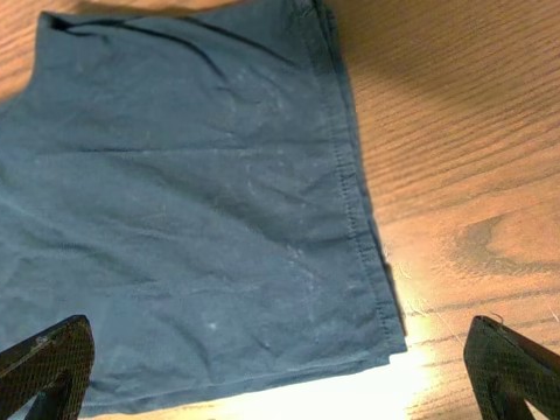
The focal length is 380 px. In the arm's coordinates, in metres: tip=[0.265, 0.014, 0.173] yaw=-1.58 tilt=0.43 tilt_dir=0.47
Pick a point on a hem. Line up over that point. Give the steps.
Hem: pixel (362, 218)
Going straight down, the gripper lands at: (331, 242)
Offset right in the picture ≈ 0.022 m
Offset up in the picture ≈ 0.018 m
Picture right, in the arm's axes = (cos(yaw), sin(yaw)) = (cos(-1.58), sin(-1.58)) = (-0.009, -1.000)
Picture up, in the arm's axes = (-sin(yaw), cos(yaw)) = (1.000, -0.009)
Move = offset right · picture right + offset up · picture up = 0.022 · (-0.009, -1.000) + 0.018 · (1.000, -0.009) = (0.018, -0.022) m
New position = tip + move = (0.265, 0.014) + (0.018, -0.022) = (0.283, -0.008) m
Length of the move = √(0.018² + (-0.022)²) = 0.028 m
Lined up to begin with (within 0.02 m)? 0.028 ≥ 0.02, so no
